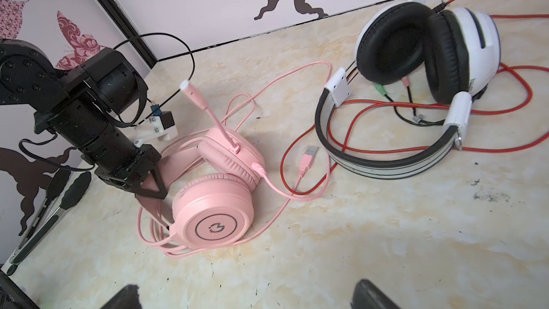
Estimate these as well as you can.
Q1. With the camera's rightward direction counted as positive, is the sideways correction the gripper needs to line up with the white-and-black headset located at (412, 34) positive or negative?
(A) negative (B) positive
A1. B

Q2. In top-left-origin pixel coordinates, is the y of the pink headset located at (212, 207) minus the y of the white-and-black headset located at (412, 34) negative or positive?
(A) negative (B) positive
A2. B

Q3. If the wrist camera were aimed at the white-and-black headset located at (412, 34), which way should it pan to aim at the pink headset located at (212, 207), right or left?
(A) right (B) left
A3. B

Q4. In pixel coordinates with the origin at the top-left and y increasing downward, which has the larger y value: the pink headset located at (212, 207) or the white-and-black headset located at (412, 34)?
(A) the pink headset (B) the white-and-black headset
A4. A

